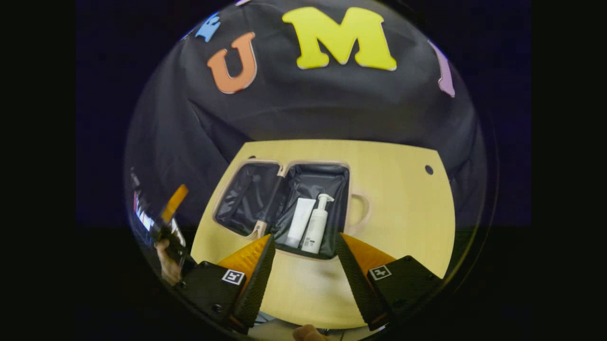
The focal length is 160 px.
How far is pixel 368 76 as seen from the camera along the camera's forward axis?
39.6 cm

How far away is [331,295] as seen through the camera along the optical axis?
298 millimetres

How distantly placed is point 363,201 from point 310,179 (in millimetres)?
180

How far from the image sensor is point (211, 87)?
1.468 ft

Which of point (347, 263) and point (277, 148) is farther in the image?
point (277, 148)

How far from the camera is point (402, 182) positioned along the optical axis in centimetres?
44.9

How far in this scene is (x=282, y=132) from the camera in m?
0.660

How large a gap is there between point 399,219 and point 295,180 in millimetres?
350

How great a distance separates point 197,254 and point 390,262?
620mm

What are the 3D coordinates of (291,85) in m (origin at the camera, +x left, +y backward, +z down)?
(0.041, -0.488, -0.436)

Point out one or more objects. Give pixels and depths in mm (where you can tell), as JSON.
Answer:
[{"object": "beige suitcase", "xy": [353, 208]}, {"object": "wooden table", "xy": [398, 199], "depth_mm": 421}, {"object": "white pump bottle", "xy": [317, 223]}]

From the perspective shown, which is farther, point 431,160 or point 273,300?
point 431,160

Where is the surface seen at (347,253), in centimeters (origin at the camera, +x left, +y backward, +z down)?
(-3.7, -11.3, 6.3)

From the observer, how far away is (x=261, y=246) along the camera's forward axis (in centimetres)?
11.9

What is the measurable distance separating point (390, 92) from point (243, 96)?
0.578m

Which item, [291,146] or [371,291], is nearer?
[371,291]

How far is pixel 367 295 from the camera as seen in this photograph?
62 mm

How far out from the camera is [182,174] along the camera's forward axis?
0.732m
